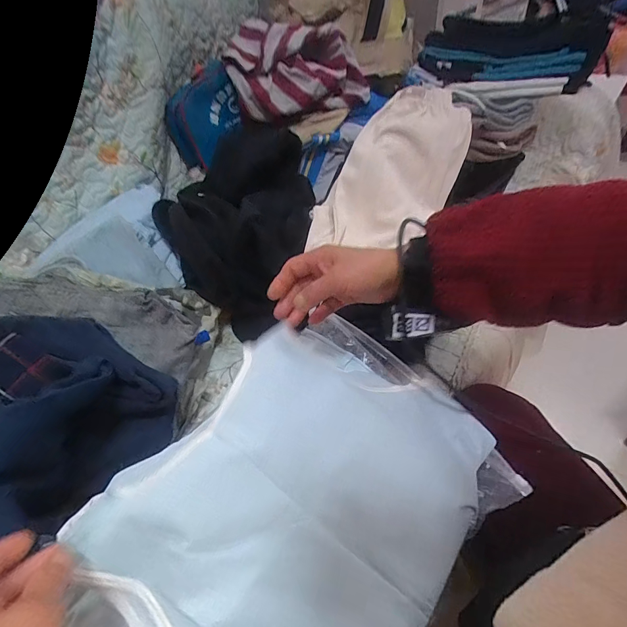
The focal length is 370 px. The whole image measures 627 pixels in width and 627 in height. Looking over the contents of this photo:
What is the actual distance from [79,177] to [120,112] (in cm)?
14.1

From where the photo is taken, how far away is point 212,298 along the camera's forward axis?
0.609m

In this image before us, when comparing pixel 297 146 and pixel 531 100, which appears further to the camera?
pixel 531 100

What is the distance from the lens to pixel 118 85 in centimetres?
66.6

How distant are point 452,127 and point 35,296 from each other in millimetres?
668

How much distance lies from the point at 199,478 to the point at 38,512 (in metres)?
0.200

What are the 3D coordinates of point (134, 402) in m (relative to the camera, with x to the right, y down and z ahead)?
(-0.206, 0.103, 0.426)

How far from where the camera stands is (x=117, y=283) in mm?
562

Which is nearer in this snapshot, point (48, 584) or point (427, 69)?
point (48, 584)

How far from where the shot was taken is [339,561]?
0.919 feet

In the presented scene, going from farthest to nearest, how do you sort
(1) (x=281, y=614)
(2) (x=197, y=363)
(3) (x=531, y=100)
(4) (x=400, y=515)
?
(3) (x=531, y=100)
(2) (x=197, y=363)
(4) (x=400, y=515)
(1) (x=281, y=614)

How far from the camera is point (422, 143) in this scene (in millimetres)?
608

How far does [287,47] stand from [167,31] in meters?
0.240

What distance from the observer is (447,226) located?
314 millimetres

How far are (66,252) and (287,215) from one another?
36.4 centimetres

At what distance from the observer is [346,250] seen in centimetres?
37.0

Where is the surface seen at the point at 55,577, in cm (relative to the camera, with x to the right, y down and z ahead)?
(-15.3, 15.7, 21.9)

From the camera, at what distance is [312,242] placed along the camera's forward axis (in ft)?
1.933

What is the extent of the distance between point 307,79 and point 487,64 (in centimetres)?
49.8

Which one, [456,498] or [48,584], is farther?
[456,498]

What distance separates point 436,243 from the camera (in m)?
0.309

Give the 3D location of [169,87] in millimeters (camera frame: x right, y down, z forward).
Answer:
(-288, -450, 744)

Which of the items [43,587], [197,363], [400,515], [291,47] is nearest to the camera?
[43,587]
